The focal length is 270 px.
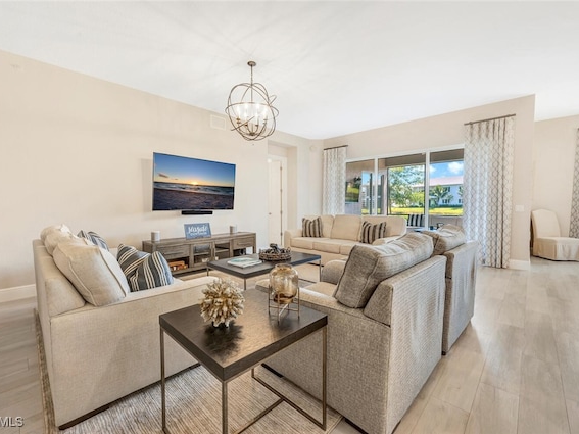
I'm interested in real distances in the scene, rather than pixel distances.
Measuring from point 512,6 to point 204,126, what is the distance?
4.03 m

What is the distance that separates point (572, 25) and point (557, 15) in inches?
11.4

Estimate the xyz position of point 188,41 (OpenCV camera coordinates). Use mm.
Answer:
(-1028, -1777, 2693)

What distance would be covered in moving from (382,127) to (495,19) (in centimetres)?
348

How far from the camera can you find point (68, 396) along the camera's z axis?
1.27 m

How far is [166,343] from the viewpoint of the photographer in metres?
1.57

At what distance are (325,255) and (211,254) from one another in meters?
1.81

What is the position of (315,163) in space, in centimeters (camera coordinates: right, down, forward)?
(65, -138, 703)

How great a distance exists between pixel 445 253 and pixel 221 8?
2679mm

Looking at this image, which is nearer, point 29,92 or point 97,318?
point 97,318

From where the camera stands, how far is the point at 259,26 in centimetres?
250

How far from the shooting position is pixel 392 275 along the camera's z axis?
4.36ft

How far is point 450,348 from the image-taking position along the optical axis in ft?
6.90

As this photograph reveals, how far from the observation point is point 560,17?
255 cm

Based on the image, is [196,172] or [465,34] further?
[196,172]

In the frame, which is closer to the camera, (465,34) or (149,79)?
(465,34)

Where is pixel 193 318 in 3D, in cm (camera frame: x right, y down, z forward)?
(-45, 47, 123)

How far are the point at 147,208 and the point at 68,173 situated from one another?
3.37 feet

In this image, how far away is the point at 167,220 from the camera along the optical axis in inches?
165

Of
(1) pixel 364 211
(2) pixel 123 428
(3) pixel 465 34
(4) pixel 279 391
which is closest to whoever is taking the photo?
(2) pixel 123 428

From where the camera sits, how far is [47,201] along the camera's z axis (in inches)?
121

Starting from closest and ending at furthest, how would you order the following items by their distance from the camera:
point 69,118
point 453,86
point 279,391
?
1. point 279,391
2. point 69,118
3. point 453,86

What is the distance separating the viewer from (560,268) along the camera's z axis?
4.65 m
